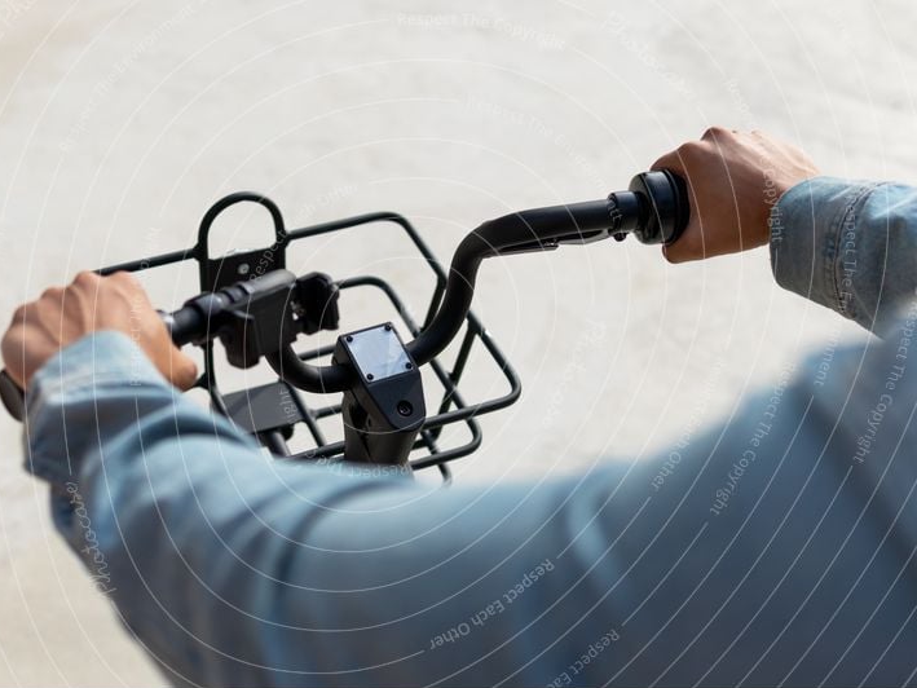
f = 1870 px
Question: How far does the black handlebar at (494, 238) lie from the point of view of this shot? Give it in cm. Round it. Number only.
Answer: 147

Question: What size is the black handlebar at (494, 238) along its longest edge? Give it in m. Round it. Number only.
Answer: 0.56

